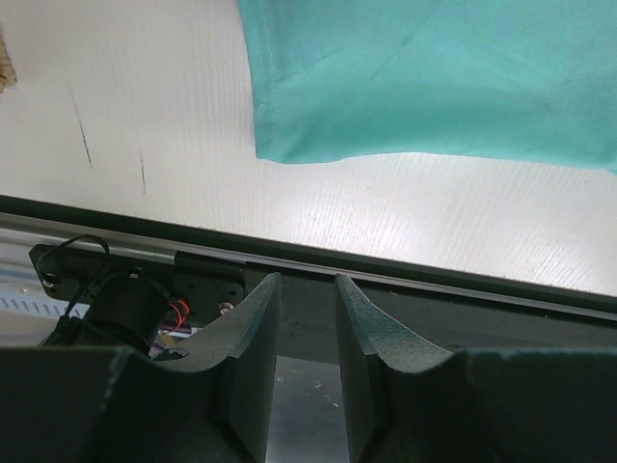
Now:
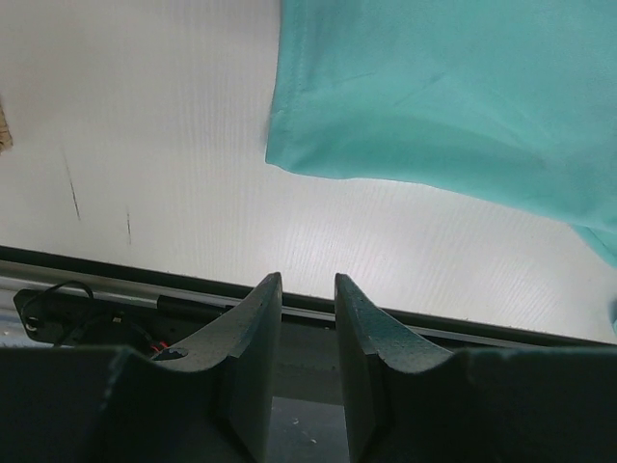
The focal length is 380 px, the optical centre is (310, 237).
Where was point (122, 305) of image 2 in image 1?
[139, 261]
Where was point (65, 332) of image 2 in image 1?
[81, 287]
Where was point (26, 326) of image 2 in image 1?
[43, 282]
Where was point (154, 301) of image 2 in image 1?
[172, 257]
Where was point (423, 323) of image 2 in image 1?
[455, 282]
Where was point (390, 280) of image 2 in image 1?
[423, 232]
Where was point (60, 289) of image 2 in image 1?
[75, 244]
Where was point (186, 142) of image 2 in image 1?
[202, 74]
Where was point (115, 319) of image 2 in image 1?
[132, 275]
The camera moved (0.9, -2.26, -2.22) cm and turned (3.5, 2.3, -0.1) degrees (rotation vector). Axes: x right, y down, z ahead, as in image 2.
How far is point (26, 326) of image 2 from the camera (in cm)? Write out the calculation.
Match in image 1: (43, 282)
Lens distortion: small
With the camera's turn undone = (43, 282) rotated by (-3.5, -2.3, 0.1) degrees = (17, 307)
Shift in y = 307 - 326 = -19 px
Pixels from centre = 307 - 237 = 70 px
Depth = (focal length · move down - pixels from centre · move ahead) / shift = (380 · (-2.26) - 70 · (-2.22)) / (-19) = (-858.8 - (-155.4)) / (-19) = -703.4 / (-19) = 37.0 cm
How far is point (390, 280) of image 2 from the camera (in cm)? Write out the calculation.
Match in image 1: (423, 232)
Lens distortion: small
With the camera's turn undone = (423, 232) rotated by (-3.5, -2.3, 0.1) degrees = (407, 255)
Shift in y = 255 - 280 = -25 px
Pixels from centre = 255 - 237 = 18 px
Depth = (focal length · move down - pixels from centre · move ahead) / shift = (380 · (-2.26) - 18 · (-2.22)) / (-25) = (-858.8 - (-39.96)) / (-25) = -818.84 / (-25) = 32.8 cm
